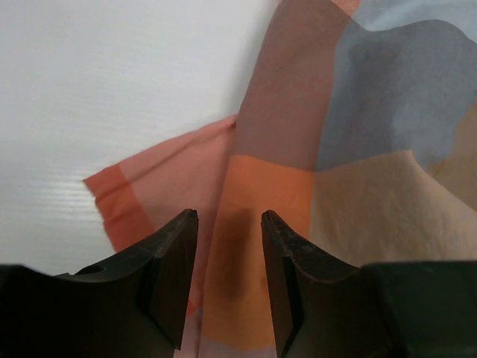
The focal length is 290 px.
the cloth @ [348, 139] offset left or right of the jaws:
Right by 66 mm.
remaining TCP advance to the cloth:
39 mm.
